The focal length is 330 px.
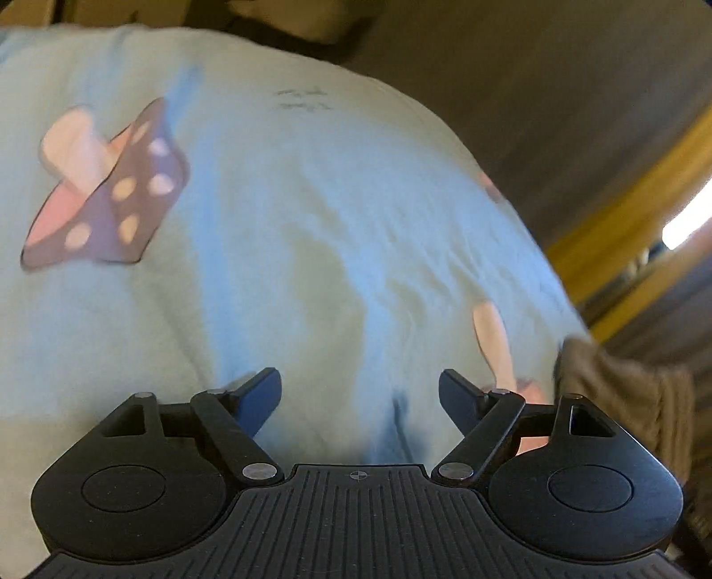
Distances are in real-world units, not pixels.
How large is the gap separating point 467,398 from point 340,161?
22.8cm

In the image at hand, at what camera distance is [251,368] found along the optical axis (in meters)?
0.140

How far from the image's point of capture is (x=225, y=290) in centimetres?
15.3

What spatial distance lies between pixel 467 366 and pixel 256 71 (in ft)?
1.181

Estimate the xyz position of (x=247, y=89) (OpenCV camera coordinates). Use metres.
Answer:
(-0.109, -0.196, 0.264)

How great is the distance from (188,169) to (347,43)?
1.353m

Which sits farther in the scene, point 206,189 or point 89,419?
point 206,189

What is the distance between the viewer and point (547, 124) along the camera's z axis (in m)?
0.785

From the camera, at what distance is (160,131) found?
0.170 meters

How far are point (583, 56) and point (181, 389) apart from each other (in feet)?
3.810

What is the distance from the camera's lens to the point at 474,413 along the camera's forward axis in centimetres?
10.5

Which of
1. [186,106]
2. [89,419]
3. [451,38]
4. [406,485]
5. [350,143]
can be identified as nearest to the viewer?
[406,485]

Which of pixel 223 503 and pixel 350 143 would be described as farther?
pixel 350 143

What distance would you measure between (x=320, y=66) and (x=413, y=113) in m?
0.166

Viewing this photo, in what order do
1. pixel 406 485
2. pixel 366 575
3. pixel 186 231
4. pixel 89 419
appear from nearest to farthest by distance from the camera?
1. pixel 366 575
2. pixel 406 485
3. pixel 89 419
4. pixel 186 231

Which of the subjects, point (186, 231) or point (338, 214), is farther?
point (338, 214)

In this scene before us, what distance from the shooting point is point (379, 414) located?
162 millimetres

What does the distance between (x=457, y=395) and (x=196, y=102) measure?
281 mm

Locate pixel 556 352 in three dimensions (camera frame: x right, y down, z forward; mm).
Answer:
(215, 66, 313)

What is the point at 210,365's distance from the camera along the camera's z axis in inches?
5.11

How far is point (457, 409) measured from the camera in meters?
0.120

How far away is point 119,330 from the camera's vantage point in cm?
11.3

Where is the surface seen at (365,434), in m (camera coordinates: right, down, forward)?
(0.003, 0.069, 0.152)
